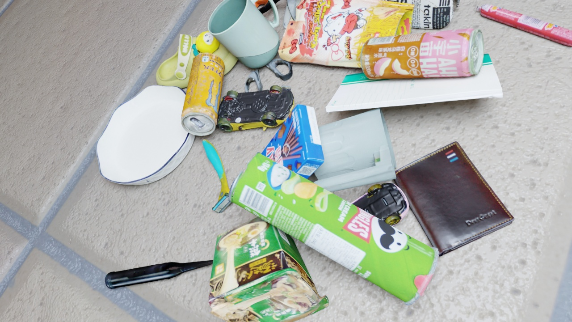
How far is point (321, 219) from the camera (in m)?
0.436
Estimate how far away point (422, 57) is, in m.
0.513
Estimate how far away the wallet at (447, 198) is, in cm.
51.0
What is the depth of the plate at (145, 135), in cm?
74.8
